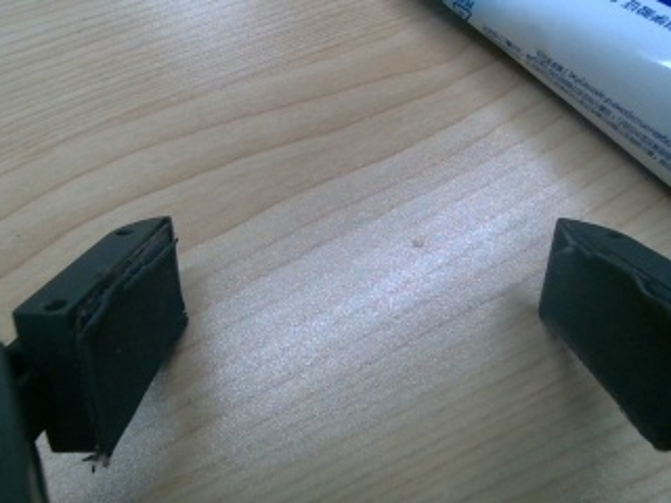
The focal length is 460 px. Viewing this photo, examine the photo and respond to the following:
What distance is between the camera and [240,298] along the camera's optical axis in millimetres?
106

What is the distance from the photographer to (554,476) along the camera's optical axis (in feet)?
0.303

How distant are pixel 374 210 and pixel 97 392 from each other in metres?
0.074

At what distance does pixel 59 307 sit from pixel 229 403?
45 millimetres

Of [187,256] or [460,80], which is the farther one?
[460,80]

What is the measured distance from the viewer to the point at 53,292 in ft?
0.213

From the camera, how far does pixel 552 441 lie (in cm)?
9.5

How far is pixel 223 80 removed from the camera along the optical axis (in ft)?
0.435

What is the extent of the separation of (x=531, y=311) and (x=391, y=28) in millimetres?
96

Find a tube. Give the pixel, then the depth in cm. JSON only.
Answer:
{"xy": [646, 95], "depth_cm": 10.7}

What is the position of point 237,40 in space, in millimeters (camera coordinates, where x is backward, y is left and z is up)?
(-139, 30, 65)

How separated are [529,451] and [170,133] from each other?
117mm

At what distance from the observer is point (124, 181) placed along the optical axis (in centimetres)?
11.8

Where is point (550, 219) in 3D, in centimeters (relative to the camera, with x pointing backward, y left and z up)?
(-11.7, -5.5, 0.8)

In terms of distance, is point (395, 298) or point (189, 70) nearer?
point (395, 298)

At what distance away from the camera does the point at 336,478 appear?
0.092 m

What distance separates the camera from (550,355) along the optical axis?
0.103 m

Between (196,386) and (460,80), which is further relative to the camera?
(460,80)
